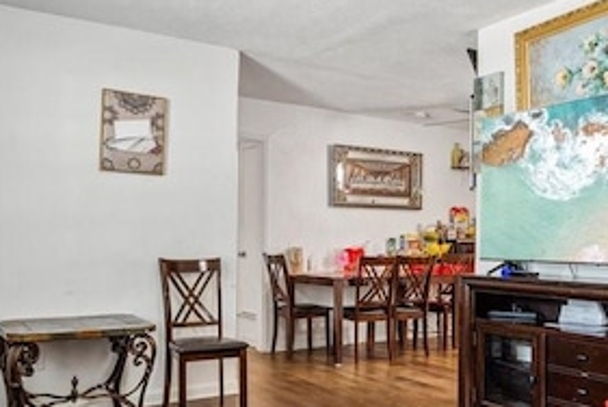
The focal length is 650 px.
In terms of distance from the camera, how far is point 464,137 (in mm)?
7501

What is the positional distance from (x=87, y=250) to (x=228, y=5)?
67.7 inches

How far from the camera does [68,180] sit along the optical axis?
403 cm

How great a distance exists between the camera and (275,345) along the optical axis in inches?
243

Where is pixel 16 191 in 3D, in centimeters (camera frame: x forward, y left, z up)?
(387, 168, 7)

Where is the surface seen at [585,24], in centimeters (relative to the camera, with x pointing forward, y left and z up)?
(345, -153, 96)

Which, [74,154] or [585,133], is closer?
[585,133]

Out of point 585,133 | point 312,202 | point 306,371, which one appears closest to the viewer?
point 585,133

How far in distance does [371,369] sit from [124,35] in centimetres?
318

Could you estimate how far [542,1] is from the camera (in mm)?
3617

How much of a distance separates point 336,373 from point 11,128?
2.96 metres

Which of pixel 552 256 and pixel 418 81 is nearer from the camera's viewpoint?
pixel 552 256

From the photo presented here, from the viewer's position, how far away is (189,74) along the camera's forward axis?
14.6ft

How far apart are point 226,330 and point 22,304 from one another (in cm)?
135

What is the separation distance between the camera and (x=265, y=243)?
625 cm

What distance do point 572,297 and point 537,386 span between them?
47 cm

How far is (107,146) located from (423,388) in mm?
2744

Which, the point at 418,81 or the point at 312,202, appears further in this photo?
the point at 312,202

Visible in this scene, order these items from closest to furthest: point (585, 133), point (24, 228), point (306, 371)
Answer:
1. point (585, 133)
2. point (24, 228)
3. point (306, 371)

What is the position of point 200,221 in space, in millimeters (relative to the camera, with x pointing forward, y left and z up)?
(4463, 705, -128)

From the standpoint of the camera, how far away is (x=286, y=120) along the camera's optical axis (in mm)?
6347

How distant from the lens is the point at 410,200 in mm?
7082

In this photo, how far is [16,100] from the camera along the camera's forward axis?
3.90m
